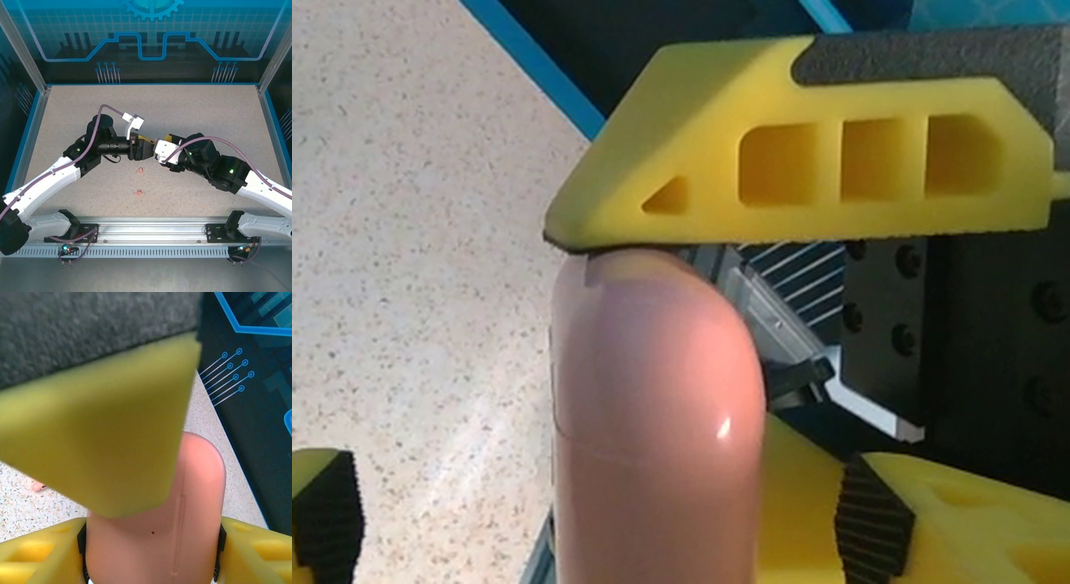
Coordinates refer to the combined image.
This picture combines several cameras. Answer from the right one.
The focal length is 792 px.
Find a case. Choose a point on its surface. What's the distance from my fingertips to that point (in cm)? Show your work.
Where the fingertips would meet: at (598, 491), depth ≈ 9.3 cm
Case: at (653, 467), depth ≈ 7.1 cm
Ahead = object depth − fingertip depth = 7.1 − 9.3 = -2.2 cm
Right of the fingertips ≈ 0.5 cm
Down from the fingertips ≈ -1.0 cm
Distance = √(ahead² + right² + down²) = √((-2.2)² + 0.5² + (-1.0)²) = 2.5 cm
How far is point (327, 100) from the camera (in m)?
0.497
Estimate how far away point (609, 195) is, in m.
0.098
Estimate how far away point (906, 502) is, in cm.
7.6
